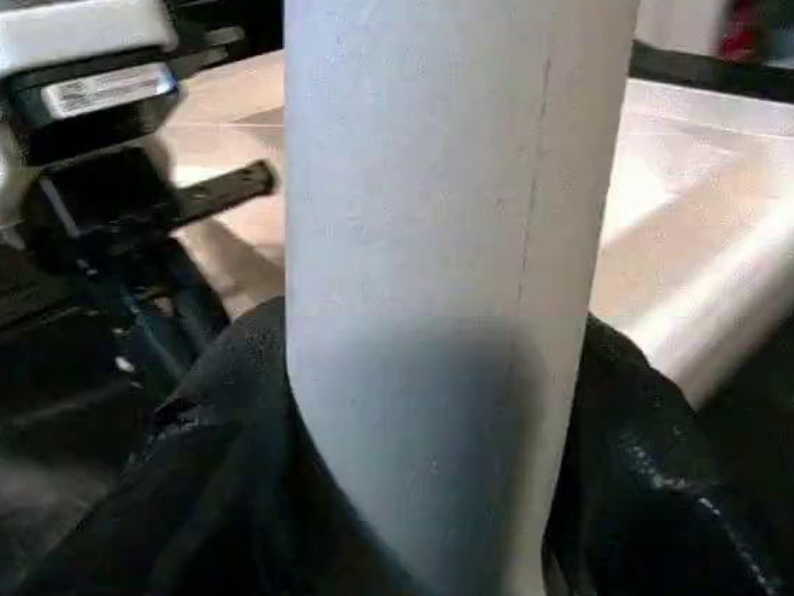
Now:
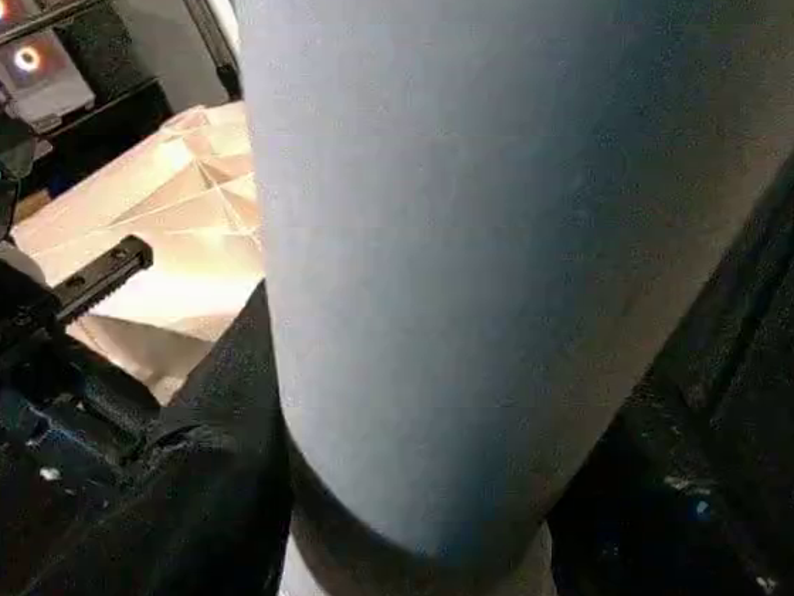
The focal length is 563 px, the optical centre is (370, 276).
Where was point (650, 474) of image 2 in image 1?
on the gripper
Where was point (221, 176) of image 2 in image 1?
hidden
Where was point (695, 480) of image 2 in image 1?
on the gripper
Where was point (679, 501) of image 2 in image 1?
on the gripper
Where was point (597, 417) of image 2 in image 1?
on the gripper
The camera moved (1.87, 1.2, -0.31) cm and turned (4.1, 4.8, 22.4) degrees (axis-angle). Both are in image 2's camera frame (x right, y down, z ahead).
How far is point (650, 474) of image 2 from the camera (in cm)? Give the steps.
In image 1: it moves with the camera, so can't triangulate
Estimated depth ≈ 6.4 cm
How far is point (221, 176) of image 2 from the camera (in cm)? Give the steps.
In image 1: hidden, so can't triangulate
Estimated depth ≈ 48.7 cm
